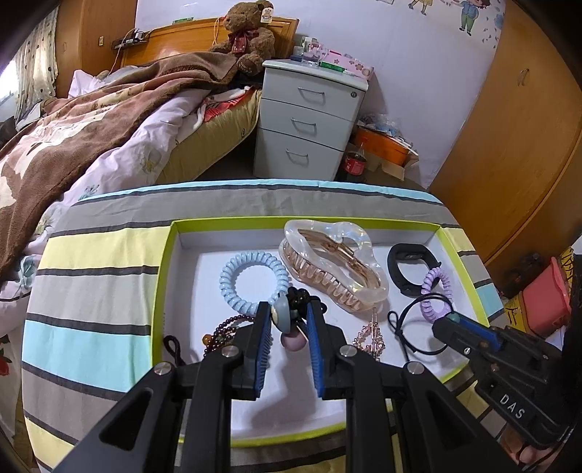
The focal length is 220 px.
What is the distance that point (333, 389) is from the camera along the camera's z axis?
64 mm

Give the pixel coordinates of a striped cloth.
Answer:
(91, 291)

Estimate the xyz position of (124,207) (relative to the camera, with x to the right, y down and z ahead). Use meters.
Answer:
(-0.177, -0.046, 0.193)

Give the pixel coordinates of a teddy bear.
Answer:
(247, 32)

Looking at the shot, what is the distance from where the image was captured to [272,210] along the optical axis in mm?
224

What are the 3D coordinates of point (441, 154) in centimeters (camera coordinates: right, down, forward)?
(93.1, -58.0, 103.2)

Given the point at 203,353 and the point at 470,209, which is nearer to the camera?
the point at 203,353

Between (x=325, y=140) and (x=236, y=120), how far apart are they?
35.8 cm

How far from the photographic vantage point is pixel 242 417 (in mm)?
110

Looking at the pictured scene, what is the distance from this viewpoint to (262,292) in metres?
0.166

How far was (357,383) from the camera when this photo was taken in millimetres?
59

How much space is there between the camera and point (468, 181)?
745mm

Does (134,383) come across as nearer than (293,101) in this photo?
Yes

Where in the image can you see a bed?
[91, 120]

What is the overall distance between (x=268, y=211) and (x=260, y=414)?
7.06 inches

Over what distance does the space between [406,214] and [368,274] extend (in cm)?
16.2

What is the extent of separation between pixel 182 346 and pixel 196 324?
1.9cm

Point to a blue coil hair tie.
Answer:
[251,280]

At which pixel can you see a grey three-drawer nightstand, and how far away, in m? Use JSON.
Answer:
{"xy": [309, 116], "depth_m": 0.756}

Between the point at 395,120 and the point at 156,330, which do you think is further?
the point at 395,120

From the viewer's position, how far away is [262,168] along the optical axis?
1.007 metres

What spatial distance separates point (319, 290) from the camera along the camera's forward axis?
17.5cm
